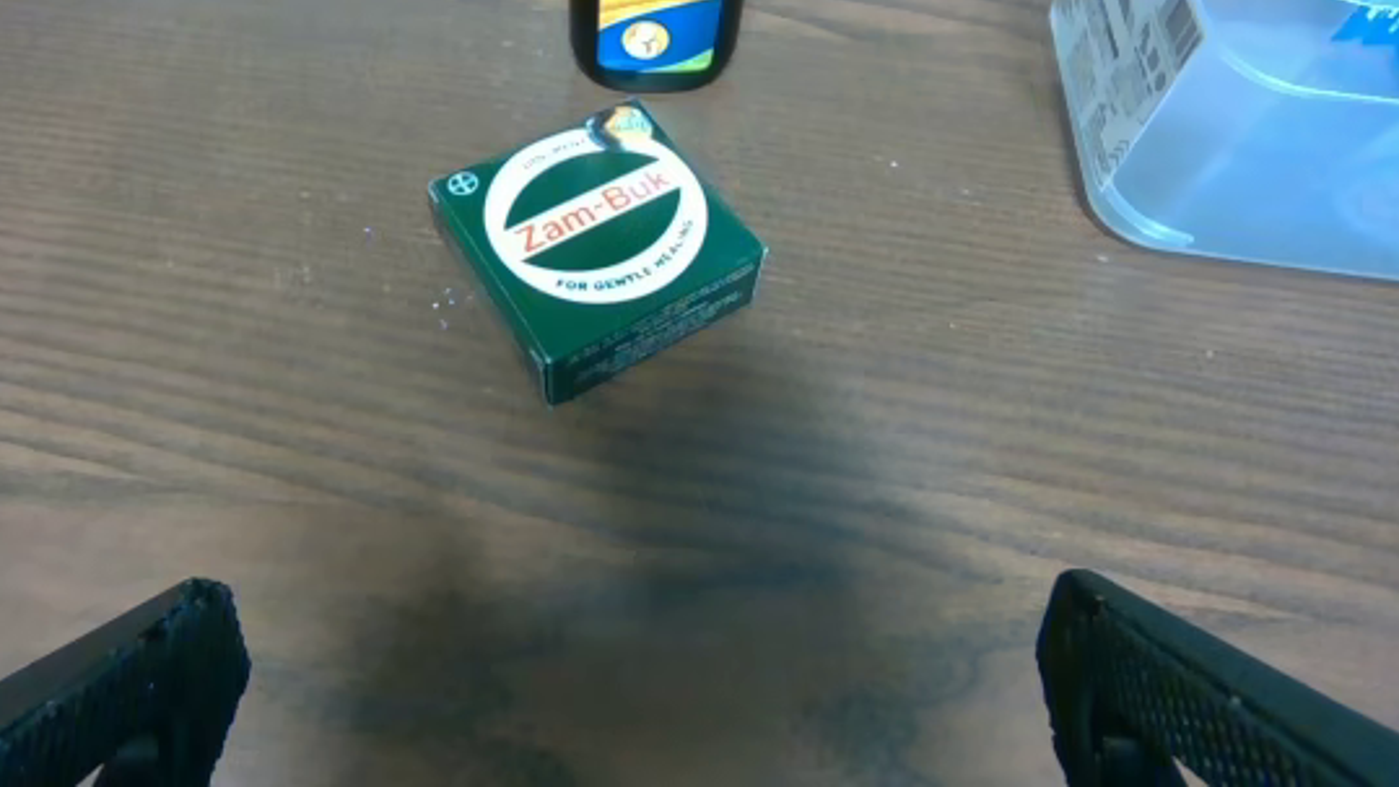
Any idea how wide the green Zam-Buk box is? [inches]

2.5

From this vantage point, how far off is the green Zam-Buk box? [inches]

8.2

